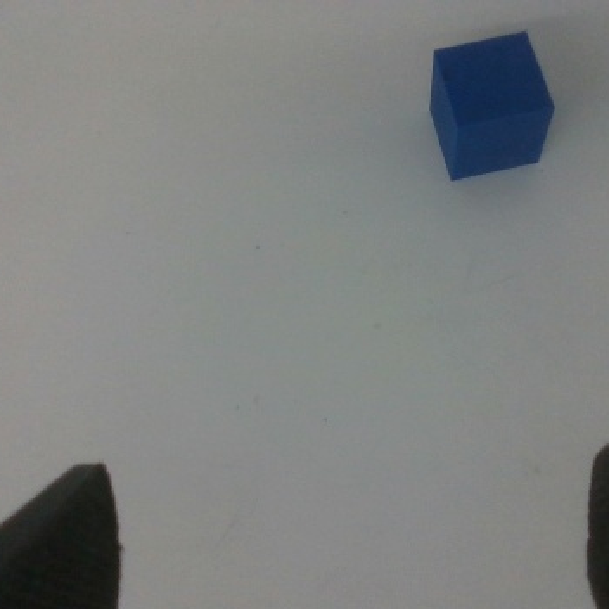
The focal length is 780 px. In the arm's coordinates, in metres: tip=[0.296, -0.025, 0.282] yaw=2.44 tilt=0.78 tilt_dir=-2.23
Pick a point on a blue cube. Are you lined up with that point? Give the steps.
Blue cube: pixel (490, 92)
Where the gripper would land if lowered straight down: (373, 608)
Error right in the image ≈ 0.070 m
Error up in the image ≈ 0.242 m
Image right, in the arm's axes = (cos(yaw), sin(yaw)) = (cos(2.44), sin(2.44)) = (-0.764, 0.645)
Image up, in the arm's axes = (-sin(yaw), cos(yaw)) = (-0.645, -0.764)
Move = error right × image right + error up × image up = 0.070 × (-0.764, 0.645) + 0.242 × (-0.645, -0.764) = (-0.210, -0.140) m
New position = tip + move = (0.296, -0.025) + (-0.210, -0.140) = (0.086, -0.165) m
Length of the move = √((-0.210)² + (-0.140)²) = 0.252 m
Lined up (within 0.02 m)? 0.252 ≥ 0.02, so no
